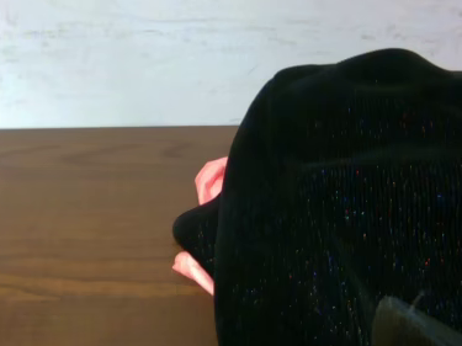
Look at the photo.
How far in the gripper's pointing direction does the black glittery garment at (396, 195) lie beyond the fingertips, in metres? Roughly is fine. Reply in plain English.
Answer:
About 0.14 m.
How far laterally do the gripper fingers have to travel to be aligned with the black glittery garment, in metres? Roughly is fine. Reply in plain English.
Answer:
0.13 m right, more or less.
